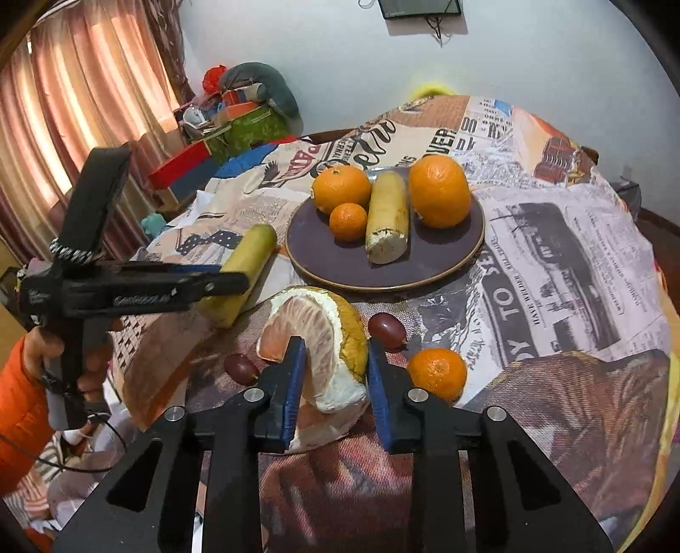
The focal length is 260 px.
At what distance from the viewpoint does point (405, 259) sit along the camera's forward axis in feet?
0.699

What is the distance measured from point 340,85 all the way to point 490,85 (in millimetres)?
849

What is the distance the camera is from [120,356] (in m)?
0.219

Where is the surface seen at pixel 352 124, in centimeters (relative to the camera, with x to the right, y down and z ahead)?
(12.4, -97.1, 141.5)

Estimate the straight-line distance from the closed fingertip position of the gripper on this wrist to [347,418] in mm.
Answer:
33

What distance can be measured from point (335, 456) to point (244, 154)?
1.118m

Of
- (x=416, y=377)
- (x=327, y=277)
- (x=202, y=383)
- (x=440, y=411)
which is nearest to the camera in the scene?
(x=440, y=411)

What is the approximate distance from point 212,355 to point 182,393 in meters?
0.040

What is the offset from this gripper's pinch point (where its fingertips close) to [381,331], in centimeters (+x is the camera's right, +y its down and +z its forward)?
(3.0, -0.6, 3.1)

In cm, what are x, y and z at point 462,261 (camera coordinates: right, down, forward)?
(9.6, -1.5, 17.8)

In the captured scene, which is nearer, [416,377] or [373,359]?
[373,359]

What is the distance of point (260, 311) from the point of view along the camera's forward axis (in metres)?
0.210

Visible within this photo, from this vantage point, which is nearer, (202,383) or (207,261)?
(202,383)

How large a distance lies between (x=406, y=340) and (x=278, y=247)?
163 mm

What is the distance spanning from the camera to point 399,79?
107.0 cm

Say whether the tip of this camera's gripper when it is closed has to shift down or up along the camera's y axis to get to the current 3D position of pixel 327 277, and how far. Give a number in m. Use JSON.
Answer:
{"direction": "up", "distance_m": 0.040}

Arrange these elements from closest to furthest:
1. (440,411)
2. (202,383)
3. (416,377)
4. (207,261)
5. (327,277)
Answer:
1. (440,411)
2. (416,377)
3. (202,383)
4. (327,277)
5. (207,261)

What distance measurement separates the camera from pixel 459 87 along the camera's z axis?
0.957m

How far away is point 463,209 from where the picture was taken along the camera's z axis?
0.193m

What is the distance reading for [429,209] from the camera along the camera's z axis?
0.199m

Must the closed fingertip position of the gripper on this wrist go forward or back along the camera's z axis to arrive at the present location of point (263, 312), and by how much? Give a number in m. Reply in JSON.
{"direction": "forward", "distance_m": 0.079}

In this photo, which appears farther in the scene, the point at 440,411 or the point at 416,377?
the point at 416,377

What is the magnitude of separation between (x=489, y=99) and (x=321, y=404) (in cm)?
73.2

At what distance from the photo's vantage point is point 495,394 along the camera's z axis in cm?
11.9

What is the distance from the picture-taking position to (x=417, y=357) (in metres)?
0.128

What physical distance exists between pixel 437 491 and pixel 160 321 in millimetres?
278

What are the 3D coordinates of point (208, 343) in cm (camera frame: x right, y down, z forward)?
(-10.1, 5.0, 19.4)
